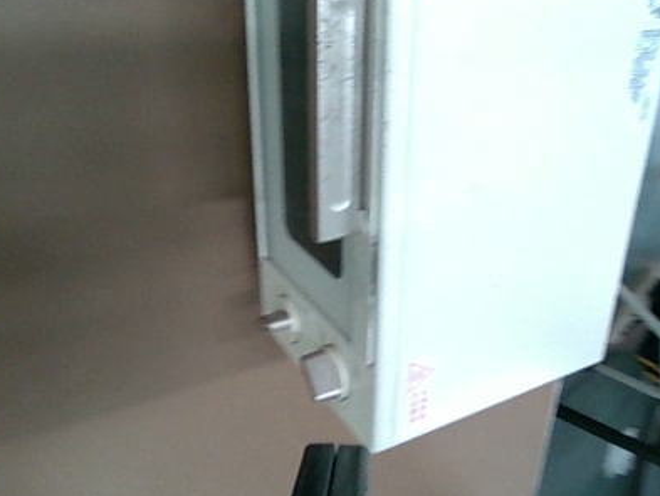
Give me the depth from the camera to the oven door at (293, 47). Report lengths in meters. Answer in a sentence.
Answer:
The oven door at (293, 47) sits about 0.391 m away.
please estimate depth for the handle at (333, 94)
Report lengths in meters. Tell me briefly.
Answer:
About 0.302 m from the camera.
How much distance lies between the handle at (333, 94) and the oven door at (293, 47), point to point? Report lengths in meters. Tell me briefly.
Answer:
roughly 0.104 m
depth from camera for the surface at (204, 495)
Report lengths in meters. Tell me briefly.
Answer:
About 0.613 m from the camera.
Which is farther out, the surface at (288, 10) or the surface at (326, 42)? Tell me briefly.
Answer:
The surface at (288, 10), I'd say.
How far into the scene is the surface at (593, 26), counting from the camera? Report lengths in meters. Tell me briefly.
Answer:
Somewhere near 0.340 m.
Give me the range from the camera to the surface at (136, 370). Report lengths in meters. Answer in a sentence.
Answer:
It's roughly 0.530 m from the lens.
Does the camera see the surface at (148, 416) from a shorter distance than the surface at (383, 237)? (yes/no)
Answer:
no
